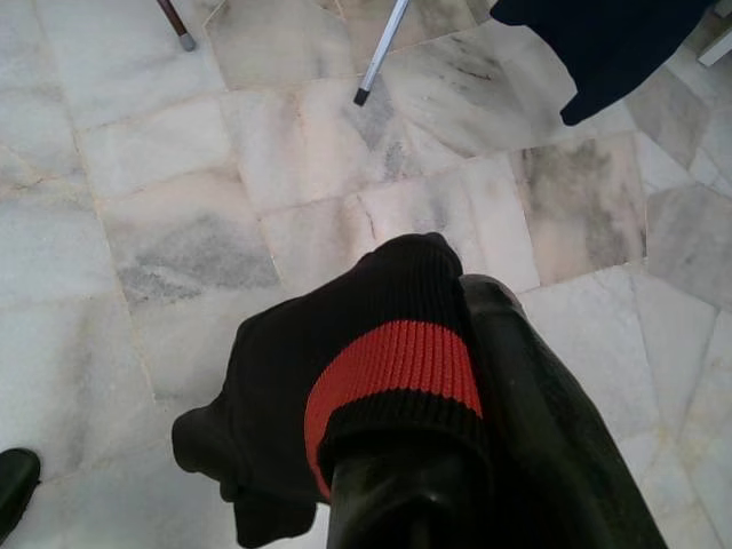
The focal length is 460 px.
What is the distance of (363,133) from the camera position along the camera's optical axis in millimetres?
919

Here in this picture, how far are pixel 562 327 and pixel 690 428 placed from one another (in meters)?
0.32

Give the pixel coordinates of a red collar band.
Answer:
[389, 360]

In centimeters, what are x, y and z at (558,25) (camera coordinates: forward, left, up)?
(86.4, -35.9, 46.1)

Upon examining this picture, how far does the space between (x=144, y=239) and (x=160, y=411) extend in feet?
0.91

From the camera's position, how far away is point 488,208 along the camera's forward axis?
0.94 m

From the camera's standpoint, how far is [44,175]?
2.473 ft

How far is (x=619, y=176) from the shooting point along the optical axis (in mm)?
1048

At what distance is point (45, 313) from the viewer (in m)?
0.70

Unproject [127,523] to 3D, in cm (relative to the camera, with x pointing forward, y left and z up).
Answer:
(64.1, 33.4, -35.0)

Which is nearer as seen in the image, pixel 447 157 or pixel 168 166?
pixel 168 166

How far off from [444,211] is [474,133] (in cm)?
20.6

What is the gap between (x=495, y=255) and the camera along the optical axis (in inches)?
35.76

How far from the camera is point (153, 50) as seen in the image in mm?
865

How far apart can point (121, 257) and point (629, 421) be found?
3.143 feet

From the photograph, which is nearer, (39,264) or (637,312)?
(39,264)

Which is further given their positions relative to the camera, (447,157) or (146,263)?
(447,157)

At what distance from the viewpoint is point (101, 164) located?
0.78 meters
